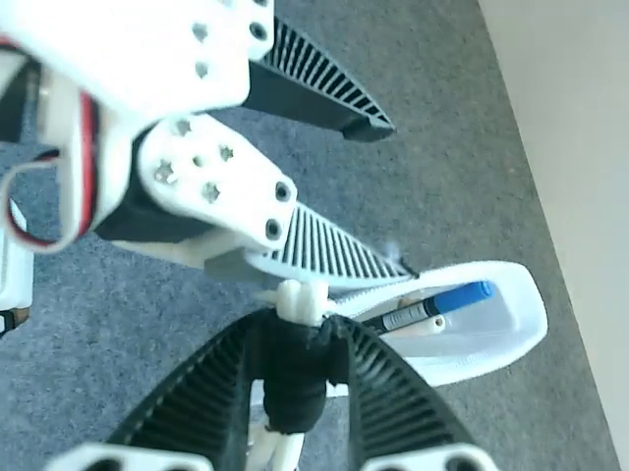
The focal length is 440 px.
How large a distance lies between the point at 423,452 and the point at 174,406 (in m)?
0.046

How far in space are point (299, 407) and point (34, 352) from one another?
0.247 m

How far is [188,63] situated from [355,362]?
7.5 cm

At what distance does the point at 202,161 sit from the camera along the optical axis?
0.099 metres

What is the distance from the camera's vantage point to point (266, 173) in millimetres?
112

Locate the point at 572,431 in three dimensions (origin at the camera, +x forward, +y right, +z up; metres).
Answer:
(0.475, 0.263, -0.210)

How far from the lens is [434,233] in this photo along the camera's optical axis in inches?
17.86

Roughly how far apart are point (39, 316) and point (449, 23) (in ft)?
1.739

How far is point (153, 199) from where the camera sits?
3.66 inches

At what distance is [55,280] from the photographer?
29.5cm

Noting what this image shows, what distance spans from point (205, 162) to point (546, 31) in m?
0.546

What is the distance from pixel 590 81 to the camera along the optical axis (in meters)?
0.477

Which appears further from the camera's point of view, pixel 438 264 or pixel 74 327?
pixel 438 264

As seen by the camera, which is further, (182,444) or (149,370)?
(149,370)

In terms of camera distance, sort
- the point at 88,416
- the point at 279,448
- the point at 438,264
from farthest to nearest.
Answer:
the point at 438,264 > the point at 88,416 > the point at 279,448

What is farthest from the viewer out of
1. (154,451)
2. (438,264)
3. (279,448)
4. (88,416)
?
(438,264)

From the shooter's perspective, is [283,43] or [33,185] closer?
[283,43]

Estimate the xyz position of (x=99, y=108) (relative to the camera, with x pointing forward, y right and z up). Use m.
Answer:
(0.085, -0.043, 0.024)

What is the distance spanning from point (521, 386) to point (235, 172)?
1.475 ft

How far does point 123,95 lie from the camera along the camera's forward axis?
0.082 metres

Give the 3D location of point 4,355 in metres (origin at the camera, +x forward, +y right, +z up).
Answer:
(0.273, -0.199, -0.074)

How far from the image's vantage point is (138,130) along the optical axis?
89 millimetres

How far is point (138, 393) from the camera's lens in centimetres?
30.1
